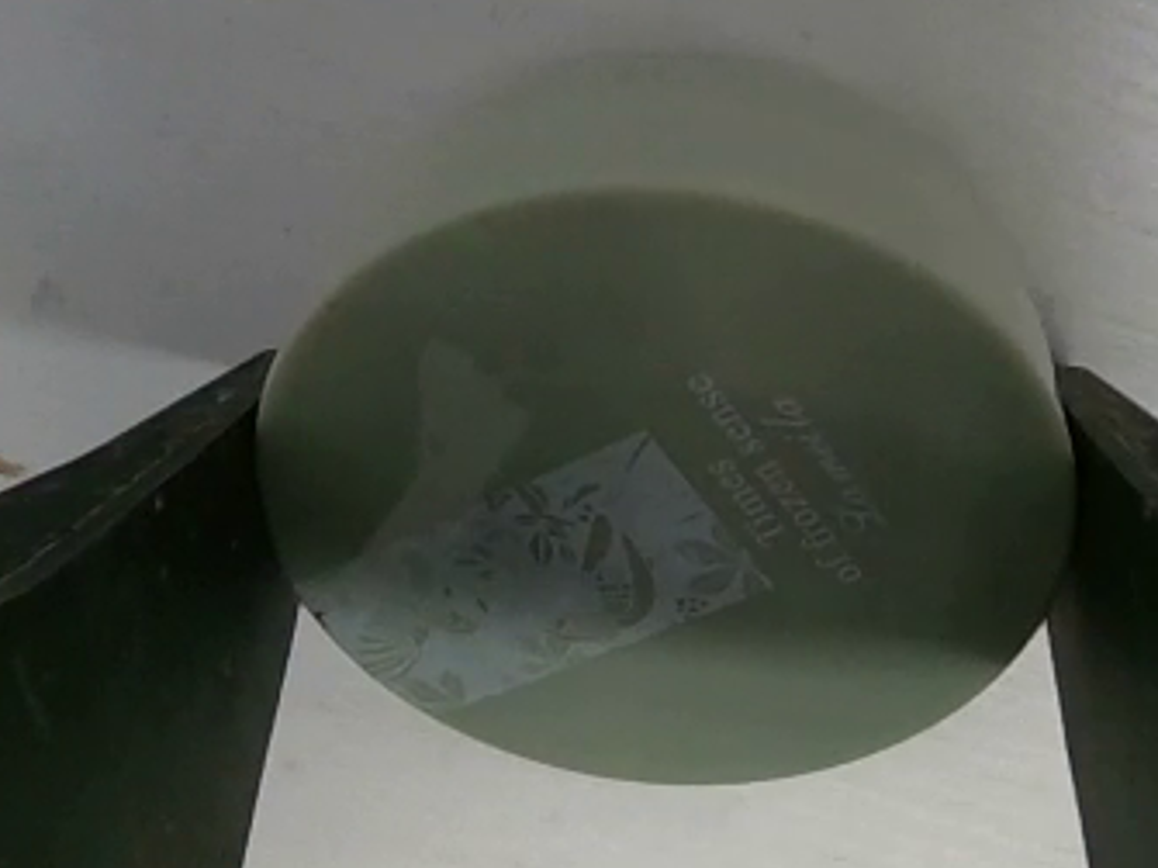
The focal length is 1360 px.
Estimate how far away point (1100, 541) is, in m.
0.116
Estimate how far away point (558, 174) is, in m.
0.109
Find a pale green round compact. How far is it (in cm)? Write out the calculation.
Pixel: (672, 434)
Endpoints: (260, 420), (1059, 420)
Span in pixels = 1059 - 260 = 799 px
Real span ≈ 7.1 cm
Distance from the camera = focal length × real span / span in pixels = 1360 × 7.1 / 799 = 12.1 cm
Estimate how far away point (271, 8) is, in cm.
13.1
